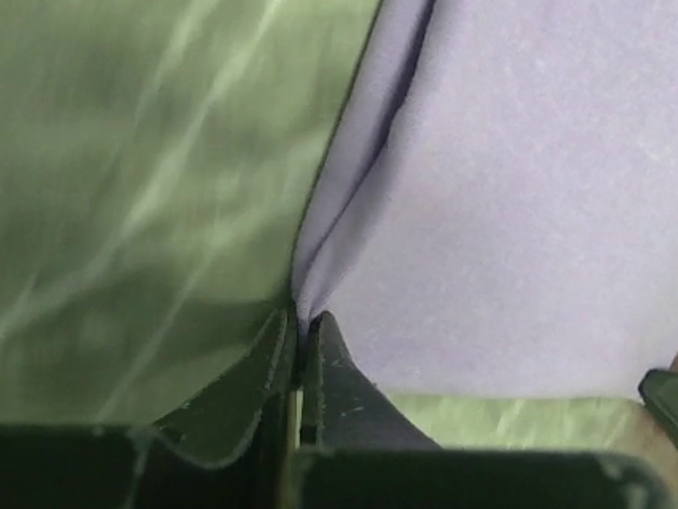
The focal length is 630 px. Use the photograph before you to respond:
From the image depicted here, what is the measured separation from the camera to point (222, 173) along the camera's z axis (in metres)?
0.13

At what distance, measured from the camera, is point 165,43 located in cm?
11.6

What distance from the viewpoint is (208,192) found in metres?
0.13

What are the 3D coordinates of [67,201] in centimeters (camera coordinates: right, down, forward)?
(-5.0, -1.0, 11.4)

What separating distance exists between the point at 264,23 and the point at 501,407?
0.17 meters

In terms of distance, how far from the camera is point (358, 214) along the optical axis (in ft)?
0.49

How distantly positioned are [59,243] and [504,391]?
162mm

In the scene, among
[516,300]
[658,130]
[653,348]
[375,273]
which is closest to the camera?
[375,273]

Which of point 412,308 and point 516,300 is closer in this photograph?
point 412,308

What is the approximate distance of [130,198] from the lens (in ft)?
0.40

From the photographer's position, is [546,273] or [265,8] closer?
[265,8]

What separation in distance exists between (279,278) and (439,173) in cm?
4.9

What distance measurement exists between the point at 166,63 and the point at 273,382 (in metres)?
0.06

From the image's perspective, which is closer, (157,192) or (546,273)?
(157,192)

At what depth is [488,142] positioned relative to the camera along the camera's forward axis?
16.9 centimetres

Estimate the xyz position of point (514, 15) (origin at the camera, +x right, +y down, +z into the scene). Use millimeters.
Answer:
(45, -61, 159)

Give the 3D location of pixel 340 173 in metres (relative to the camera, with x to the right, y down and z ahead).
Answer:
(0.000, -0.019, 0.148)

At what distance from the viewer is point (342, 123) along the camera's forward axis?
14.7 cm

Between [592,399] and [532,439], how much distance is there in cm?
4.6

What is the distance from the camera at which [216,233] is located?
136 mm

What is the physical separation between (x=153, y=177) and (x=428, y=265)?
0.259 feet

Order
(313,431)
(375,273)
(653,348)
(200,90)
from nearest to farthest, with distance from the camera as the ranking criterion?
(313,431) < (200,90) < (375,273) < (653,348)

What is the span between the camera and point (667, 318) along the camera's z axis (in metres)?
0.29
